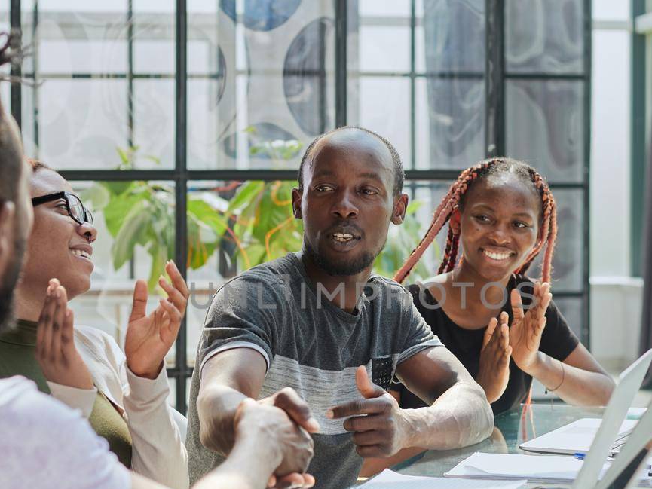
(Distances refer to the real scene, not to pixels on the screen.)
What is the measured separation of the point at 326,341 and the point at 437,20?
2372 mm

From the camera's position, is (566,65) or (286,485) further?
(566,65)

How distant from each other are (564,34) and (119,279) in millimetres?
2167

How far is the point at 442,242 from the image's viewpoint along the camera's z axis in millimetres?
4145

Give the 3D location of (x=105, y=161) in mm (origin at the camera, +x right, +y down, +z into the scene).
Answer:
(-774, -290, 4007)

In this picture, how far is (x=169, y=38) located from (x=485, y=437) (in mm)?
2398

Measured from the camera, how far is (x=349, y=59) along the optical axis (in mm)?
4109

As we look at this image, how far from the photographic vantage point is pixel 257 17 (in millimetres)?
4067

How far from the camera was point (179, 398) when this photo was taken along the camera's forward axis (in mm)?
4026

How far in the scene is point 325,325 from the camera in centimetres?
207

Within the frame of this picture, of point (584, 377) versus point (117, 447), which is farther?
point (584, 377)

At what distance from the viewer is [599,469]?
127cm

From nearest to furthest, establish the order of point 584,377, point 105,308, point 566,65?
point 584,377 → point 105,308 → point 566,65

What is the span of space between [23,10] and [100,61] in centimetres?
30

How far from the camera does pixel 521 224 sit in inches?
103

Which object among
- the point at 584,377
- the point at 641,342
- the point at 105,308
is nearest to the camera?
the point at 584,377

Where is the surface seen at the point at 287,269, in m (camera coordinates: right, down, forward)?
(-0.07, 0.05, 2.08)

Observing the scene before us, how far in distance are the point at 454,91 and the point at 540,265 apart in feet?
2.75

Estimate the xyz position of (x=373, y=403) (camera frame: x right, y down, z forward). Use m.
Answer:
(0.07, 0.23, 1.66)

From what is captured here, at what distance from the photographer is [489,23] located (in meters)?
4.17

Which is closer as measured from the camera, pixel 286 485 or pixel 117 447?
pixel 286 485

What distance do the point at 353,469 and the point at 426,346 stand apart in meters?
0.30

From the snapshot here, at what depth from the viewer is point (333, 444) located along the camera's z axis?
199cm
